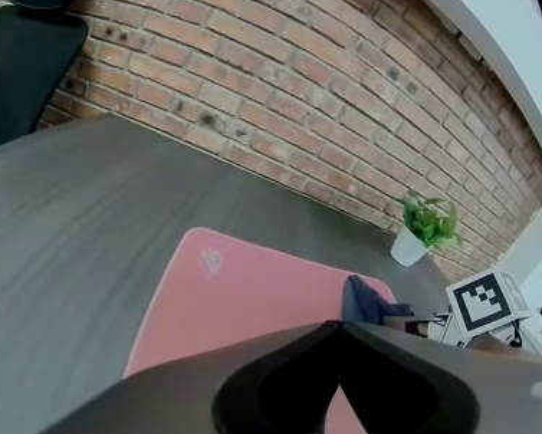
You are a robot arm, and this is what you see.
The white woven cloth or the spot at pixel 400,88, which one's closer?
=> no white woven cloth visible
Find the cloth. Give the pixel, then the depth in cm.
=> 363,301, 31.5 centimetres
